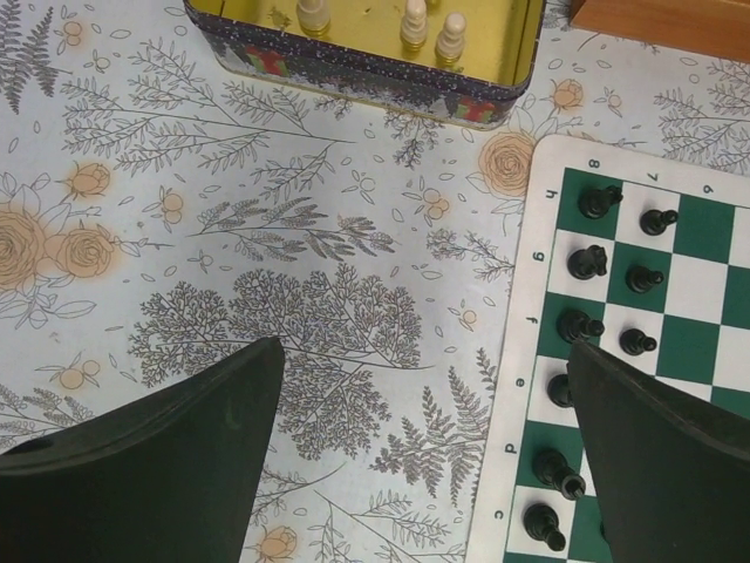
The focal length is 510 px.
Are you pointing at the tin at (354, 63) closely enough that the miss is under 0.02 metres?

no

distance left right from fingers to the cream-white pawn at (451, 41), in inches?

right by 0.4 inches

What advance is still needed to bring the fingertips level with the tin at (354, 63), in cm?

approx. 15.7 centimetres

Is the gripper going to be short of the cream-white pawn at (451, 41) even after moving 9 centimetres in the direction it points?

yes

